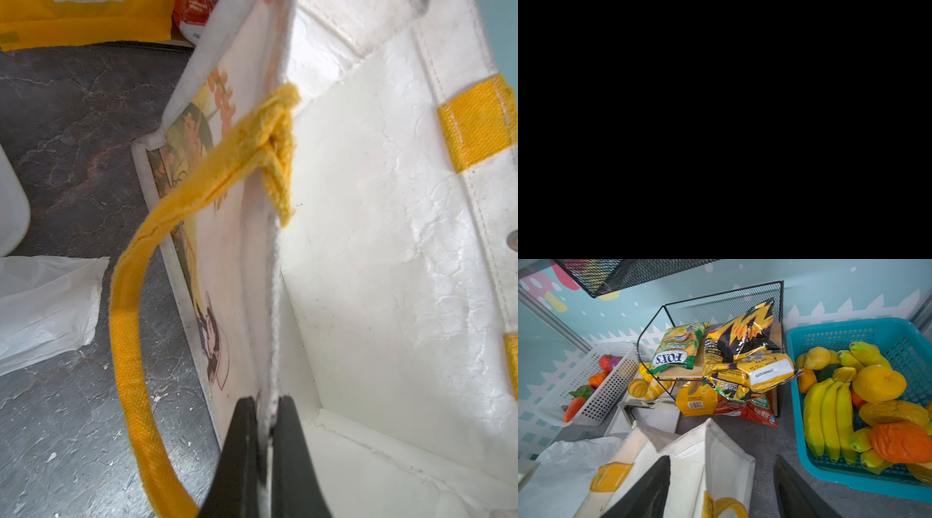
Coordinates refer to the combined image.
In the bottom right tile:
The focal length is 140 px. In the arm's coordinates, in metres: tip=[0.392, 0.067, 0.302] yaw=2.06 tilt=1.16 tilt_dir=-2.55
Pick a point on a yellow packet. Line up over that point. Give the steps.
Yellow packet: at (695, 401)
Spot straight below the gripper: (752, 495)
Offset right in the image ~ -0.121 m
Offset up in the image ~ 0.196 m
Image right, in the arm's axes = (cos(yaw), sin(yaw)) = (cos(2.06), sin(2.06)) = (-0.470, 0.883)
Image up, in the arm's axes = (-sin(yaw), cos(yaw)) = (-0.883, -0.470)
Move = offset right * image right + offset up * image up = -0.121 * (-0.470, 0.883) + 0.196 * (-0.883, -0.470) = (-0.116, -0.199) m
Goal = tip + move = (0.392, 0.067) + (-0.116, -0.199) = (0.276, -0.132) m
Length of the move = sqrt((-0.116)**2 + (-0.199)**2) = 0.230 m
Lined up before moving (within 0.02 m)? 0.230 >= 0.02, so no
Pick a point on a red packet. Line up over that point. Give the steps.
Red packet: at (747, 411)
Spot straight below the gripper: (752, 495)
Offset right in the image ~ 0.013 m (as if seen from straight overhead; perspective puts the point's pixel left of the landing spot)
Offset up in the image ~ 0.164 m
Image right, in the arm's axes = (cos(yaw), sin(yaw)) = (cos(2.06), sin(2.06)) = (-0.470, 0.883)
Image up, in the arm's axes = (-sin(yaw), cos(yaw)) = (-0.883, -0.470)
Move = offset right * image right + offset up * image up = 0.013 * (-0.470, 0.883) + 0.164 * (-0.883, -0.470) = (-0.151, -0.066) m
Goal = tip + move = (0.392, 0.067) + (-0.151, -0.066) = (0.241, 0.001) m
Length of the move = sqrt((-0.151)**2 + (-0.066)**2) = 0.165 m
Lined up before moving (within 0.02 m)? 0.165 >= 0.02, so no
